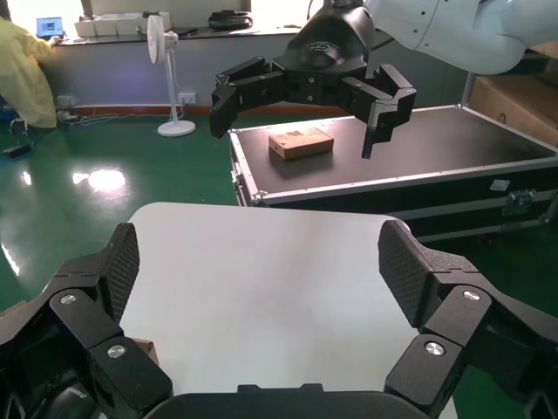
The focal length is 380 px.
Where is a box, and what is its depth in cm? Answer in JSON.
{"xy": [298, 143], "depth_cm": 157.1}
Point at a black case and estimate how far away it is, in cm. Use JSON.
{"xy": [465, 178], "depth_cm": 139.0}
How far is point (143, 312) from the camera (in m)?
0.594
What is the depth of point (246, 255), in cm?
72.4
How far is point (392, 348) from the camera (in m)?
0.549
